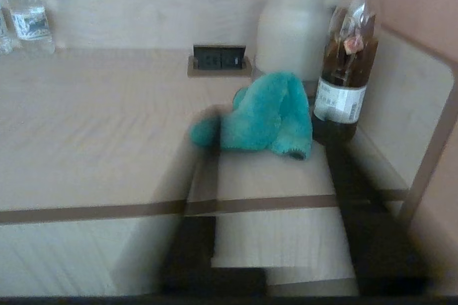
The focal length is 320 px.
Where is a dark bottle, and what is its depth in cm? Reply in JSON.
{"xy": [354, 27], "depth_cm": 37.0}
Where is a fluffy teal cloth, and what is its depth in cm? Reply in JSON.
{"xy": [268, 121], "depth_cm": 41.8}
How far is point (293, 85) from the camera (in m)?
0.455
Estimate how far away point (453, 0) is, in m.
0.333
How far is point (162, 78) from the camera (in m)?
0.635
